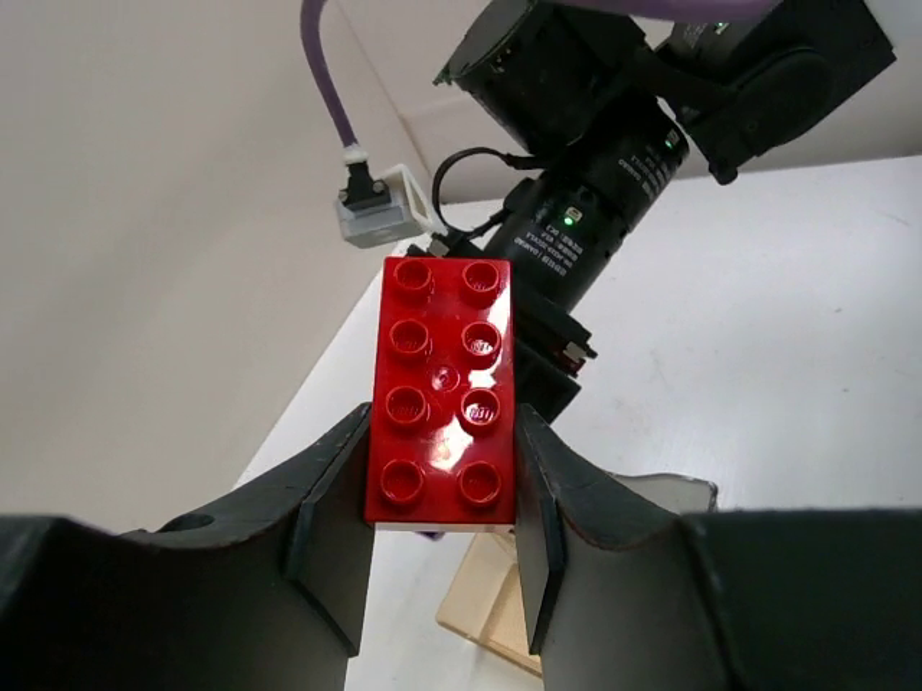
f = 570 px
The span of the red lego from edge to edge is 1.2in.
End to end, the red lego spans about 2.5in.
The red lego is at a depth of 4.9in.
